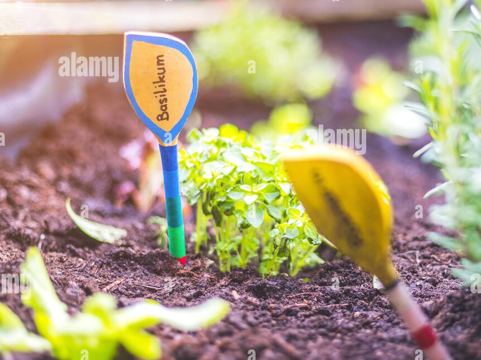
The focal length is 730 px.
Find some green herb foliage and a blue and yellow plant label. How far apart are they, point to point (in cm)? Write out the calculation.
Green herb foliage: at (247, 201), depth: about 54.6 cm
Blue and yellow plant label: at (160, 82), depth: about 55.1 cm
Offset in the image plane: about 11.1 cm
Depth offset = 55.1 - 54.6 = 0.5 cm
Straight-line distance = sqrt(offset in the image plane^2 + depth offset^2) = sqrt(11.1^2 + 0.5^2) = 11.1 cm
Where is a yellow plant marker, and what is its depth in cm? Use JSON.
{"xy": [360, 230], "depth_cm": 47.5}
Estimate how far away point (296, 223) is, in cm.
55.7
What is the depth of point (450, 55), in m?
0.465
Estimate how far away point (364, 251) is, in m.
0.479
